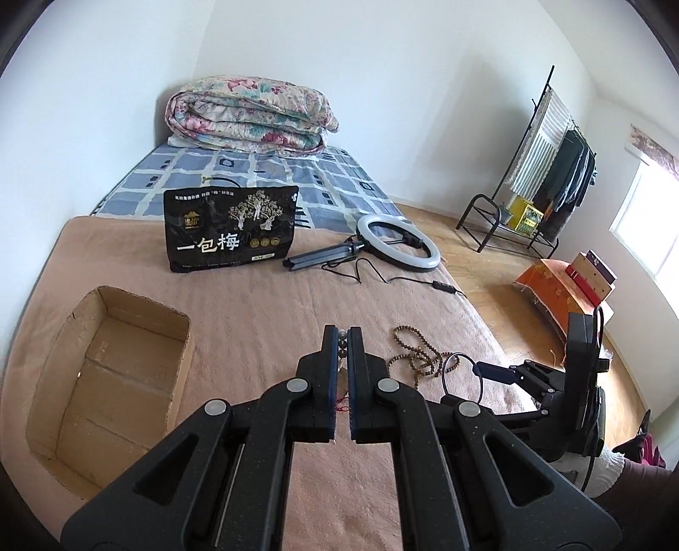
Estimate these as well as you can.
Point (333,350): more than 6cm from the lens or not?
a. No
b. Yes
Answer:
b. Yes
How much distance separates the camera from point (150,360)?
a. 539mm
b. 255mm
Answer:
b. 255mm
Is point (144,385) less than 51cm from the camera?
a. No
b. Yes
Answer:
b. Yes
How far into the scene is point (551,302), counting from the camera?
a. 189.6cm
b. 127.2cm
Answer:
b. 127.2cm
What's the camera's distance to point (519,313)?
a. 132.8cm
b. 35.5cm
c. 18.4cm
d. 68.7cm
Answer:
a. 132.8cm
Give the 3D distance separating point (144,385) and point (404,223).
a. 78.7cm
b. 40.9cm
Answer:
a. 78.7cm
